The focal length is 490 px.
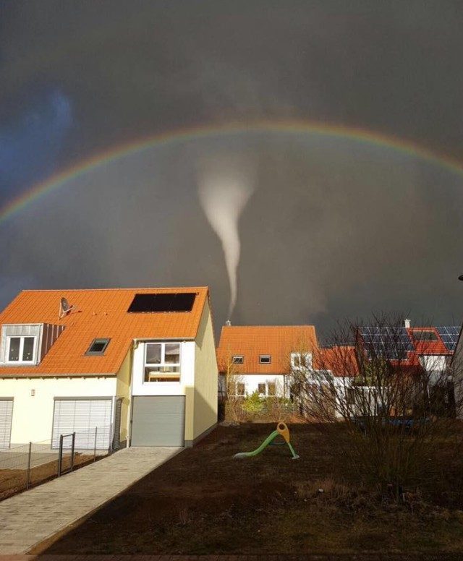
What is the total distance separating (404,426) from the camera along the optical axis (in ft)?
33.1

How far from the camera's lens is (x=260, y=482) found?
516 inches

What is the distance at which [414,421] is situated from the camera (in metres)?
10.0

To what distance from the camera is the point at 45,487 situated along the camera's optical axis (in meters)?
13.6

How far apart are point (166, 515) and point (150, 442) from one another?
526 inches

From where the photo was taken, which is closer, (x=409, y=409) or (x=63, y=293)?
(x=409, y=409)

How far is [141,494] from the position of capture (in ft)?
40.1

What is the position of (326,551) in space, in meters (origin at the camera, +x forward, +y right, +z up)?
(7.65, 1.48, -4.22)

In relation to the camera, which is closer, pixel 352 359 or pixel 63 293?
pixel 352 359

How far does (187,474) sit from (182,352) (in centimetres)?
911

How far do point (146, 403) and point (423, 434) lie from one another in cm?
1582

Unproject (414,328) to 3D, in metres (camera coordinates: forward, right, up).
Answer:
(12.66, 4.73, -1.24)

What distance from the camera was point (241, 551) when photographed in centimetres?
771

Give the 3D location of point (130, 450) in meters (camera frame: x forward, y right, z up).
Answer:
(21.73, -4.47, -7.52)

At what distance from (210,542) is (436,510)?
4699 millimetres

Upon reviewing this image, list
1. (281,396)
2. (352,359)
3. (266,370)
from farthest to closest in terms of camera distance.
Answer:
(266,370)
(281,396)
(352,359)

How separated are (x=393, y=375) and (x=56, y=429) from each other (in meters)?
16.7

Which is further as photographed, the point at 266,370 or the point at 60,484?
the point at 266,370

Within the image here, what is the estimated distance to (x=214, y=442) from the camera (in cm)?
2355

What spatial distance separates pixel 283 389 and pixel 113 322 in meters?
21.0

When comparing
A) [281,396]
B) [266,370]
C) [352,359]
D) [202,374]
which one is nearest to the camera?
[352,359]

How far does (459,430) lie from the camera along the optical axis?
411 inches

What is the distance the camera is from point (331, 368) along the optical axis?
37.6ft
